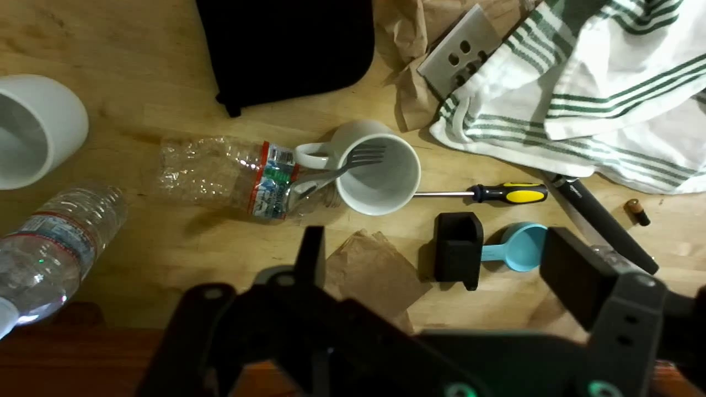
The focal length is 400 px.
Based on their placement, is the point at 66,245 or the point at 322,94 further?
the point at 322,94

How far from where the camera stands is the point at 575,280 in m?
0.135

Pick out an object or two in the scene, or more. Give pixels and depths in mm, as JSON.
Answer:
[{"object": "fork", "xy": [322, 179], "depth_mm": 358}, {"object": "bottle", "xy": [267, 181], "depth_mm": 411}]

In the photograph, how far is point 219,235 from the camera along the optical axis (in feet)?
1.554

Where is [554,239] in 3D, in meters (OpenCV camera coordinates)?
(0.074, 0.014, 0.150)

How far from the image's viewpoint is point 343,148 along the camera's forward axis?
0.374 meters

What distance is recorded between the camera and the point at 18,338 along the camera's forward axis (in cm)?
32.6

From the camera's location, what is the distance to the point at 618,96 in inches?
19.57

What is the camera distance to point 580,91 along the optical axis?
451mm

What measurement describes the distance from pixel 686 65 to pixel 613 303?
553 millimetres

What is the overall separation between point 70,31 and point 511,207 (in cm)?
52.2

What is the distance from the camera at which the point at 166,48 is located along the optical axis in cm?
38.8

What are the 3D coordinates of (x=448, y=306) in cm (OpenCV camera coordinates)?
(13.5, 15.4, 58.6)

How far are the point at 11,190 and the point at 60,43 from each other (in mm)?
160

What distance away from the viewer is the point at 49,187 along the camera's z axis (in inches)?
16.39

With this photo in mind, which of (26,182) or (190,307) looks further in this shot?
(26,182)

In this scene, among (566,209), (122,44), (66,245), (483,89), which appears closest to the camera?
(66,245)

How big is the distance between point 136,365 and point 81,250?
10.6cm
